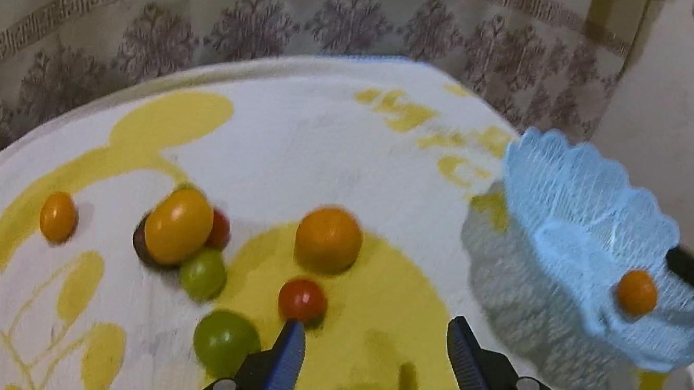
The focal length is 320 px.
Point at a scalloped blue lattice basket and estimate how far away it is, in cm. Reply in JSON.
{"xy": [591, 229], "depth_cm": 25.3}
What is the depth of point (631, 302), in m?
0.182
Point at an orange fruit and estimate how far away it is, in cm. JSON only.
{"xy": [328, 235], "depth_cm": 17.9}
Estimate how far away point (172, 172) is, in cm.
22.6
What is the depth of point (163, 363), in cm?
14.0
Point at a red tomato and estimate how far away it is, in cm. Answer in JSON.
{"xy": [302, 301], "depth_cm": 16.1}
